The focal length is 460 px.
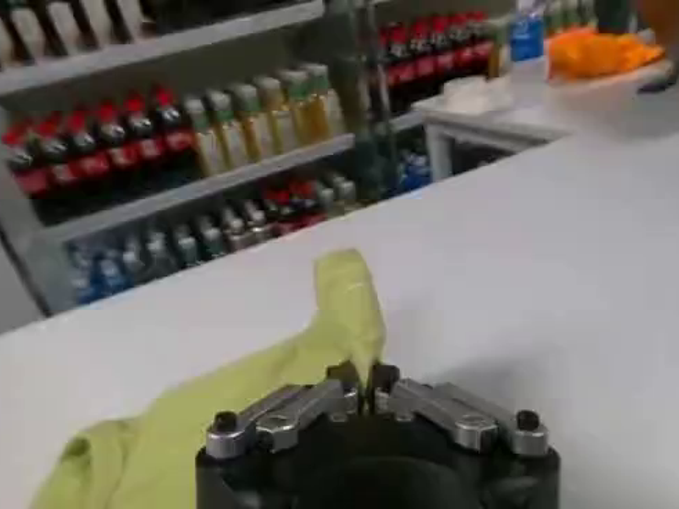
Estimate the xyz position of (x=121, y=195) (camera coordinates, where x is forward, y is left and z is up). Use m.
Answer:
(1.176, 0.568, 0.152)

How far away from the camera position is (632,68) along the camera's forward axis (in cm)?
104.1

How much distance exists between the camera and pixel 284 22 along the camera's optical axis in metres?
1.20

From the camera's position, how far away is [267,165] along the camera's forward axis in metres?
1.26

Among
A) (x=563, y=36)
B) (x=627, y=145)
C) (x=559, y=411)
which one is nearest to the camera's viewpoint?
(x=559, y=411)

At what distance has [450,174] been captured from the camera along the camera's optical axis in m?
1.29

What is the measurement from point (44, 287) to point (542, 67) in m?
1.25

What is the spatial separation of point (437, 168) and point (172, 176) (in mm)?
728

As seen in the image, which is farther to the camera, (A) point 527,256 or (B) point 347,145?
(B) point 347,145

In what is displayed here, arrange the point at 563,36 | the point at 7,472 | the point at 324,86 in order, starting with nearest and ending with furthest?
the point at 7,472, the point at 563,36, the point at 324,86

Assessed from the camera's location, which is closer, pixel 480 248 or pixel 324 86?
pixel 480 248

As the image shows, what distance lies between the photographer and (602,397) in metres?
0.28

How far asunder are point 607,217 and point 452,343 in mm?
248

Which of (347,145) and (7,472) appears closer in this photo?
(7,472)

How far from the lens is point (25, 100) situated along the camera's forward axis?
1.28m

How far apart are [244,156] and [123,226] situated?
1.445ft

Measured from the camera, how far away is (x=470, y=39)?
142.3cm

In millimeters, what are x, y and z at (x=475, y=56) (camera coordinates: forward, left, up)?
(1431, -422, 619)

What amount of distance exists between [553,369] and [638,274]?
141 mm

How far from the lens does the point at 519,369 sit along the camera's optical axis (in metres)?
0.31

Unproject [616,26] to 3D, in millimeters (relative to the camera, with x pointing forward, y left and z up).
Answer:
(1528, -921, 758)

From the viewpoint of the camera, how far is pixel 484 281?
1.375 feet

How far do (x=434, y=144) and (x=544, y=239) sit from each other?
84.4 cm
